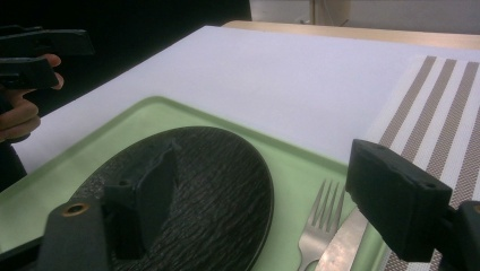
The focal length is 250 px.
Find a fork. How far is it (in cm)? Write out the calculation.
Location: (323, 226)
Opposite edges: (306, 222), (334, 233)
Size in pixels = sqrt((334 - 306)**2 + (233 - 222)**2) = 30 px
Actual size ~ 2.3 cm
Distance from the camera = focal length * actual size / size in pixels = 250 * 2.3 / 30 = 19.2 cm
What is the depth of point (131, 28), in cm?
87.2
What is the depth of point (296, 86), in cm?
36.0
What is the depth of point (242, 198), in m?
0.218
